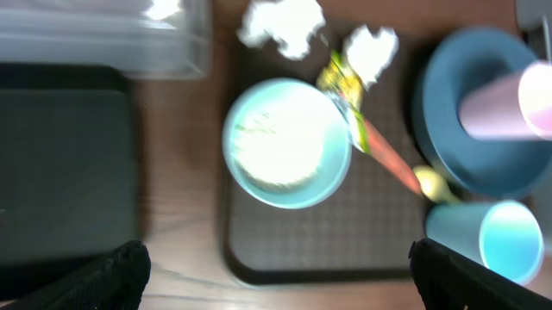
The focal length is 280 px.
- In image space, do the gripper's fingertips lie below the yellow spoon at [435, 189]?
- yes
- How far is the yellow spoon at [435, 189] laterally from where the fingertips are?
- right by 19.2 centimeters
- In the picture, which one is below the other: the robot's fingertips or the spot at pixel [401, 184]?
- the robot's fingertips
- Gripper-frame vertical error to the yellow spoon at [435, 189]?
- down by 11.3 centimeters
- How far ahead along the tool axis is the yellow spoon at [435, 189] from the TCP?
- 21.5 centimeters
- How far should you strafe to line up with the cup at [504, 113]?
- right by 24.3 centimeters
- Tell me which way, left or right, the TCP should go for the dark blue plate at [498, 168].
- right
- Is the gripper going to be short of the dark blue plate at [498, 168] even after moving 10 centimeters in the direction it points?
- yes
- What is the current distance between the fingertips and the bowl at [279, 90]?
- 20.4 centimeters
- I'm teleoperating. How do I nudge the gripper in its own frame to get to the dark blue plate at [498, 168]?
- right by 28.6 centimeters / down by 10.0 centimeters / forward by 24.4 centimeters
